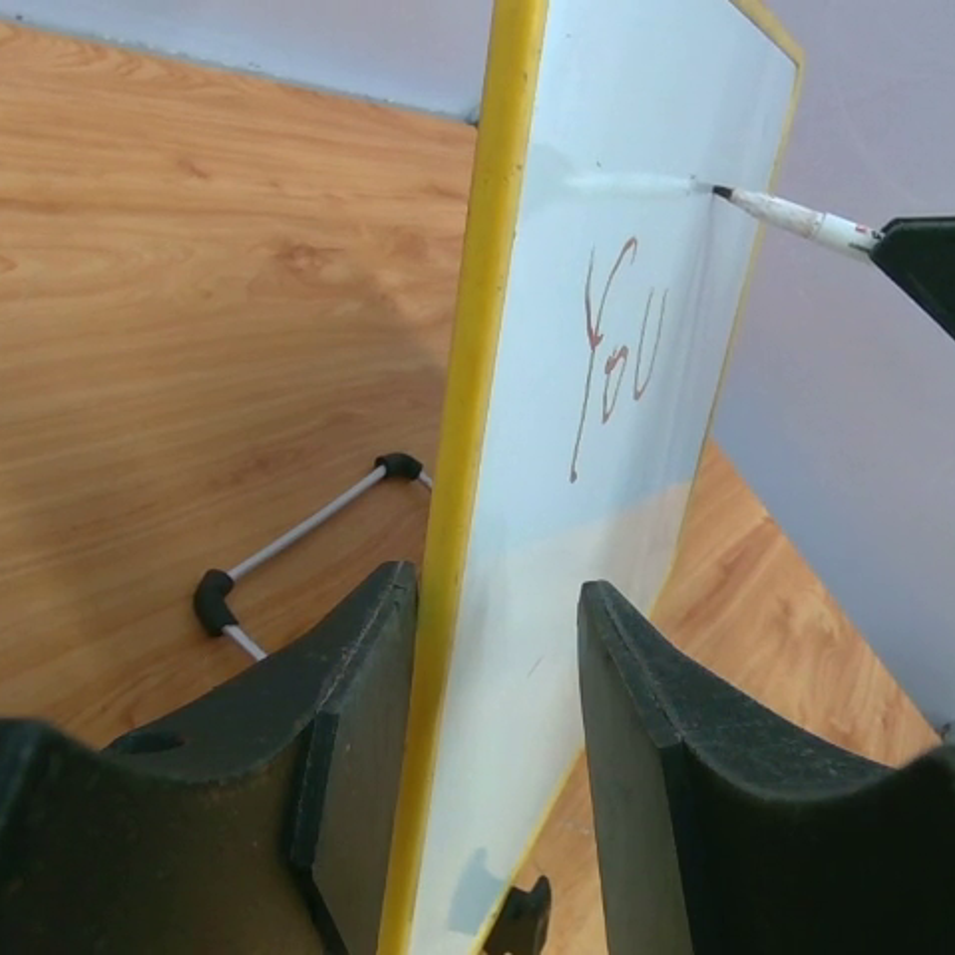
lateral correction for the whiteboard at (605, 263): Right
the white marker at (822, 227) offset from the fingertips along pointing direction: 14.7 cm
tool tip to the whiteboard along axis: 6.1 cm
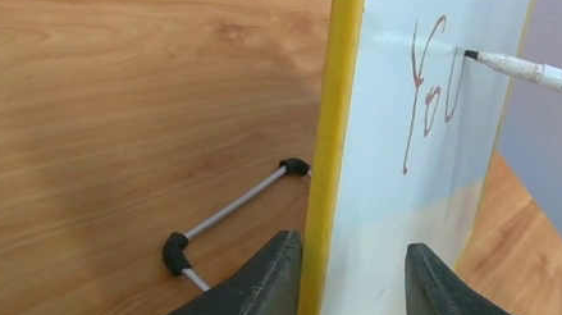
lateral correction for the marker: Right
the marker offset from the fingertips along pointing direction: 10.8 cm
